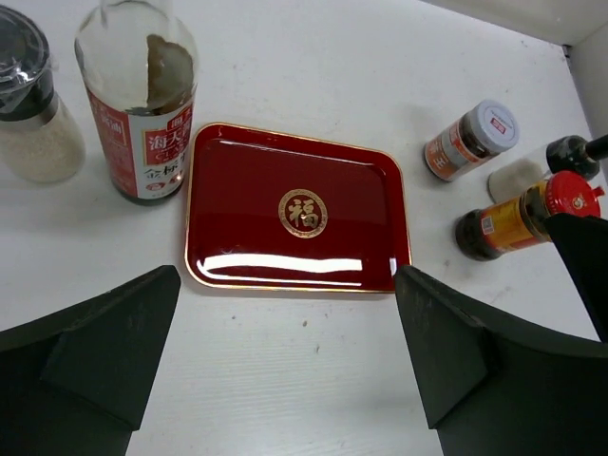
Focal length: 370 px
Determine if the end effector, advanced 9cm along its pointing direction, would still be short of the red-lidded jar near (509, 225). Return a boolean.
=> true
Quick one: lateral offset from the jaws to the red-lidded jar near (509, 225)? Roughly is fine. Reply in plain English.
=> Measured left/right from the fingertips, the red-lidded jar near (509, 225) sits 23cm to the right.
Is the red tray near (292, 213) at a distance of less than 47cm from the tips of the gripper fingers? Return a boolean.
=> true
